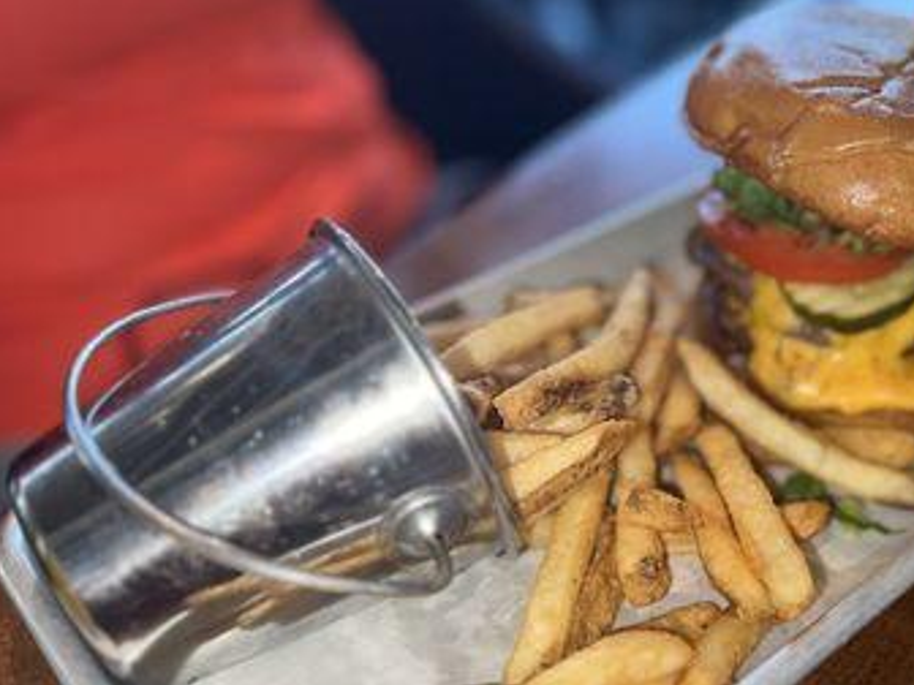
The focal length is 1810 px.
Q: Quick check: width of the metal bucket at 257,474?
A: 9.3cm
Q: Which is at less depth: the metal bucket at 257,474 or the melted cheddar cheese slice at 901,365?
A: The metal bucket
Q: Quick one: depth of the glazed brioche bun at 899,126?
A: 46.3cm
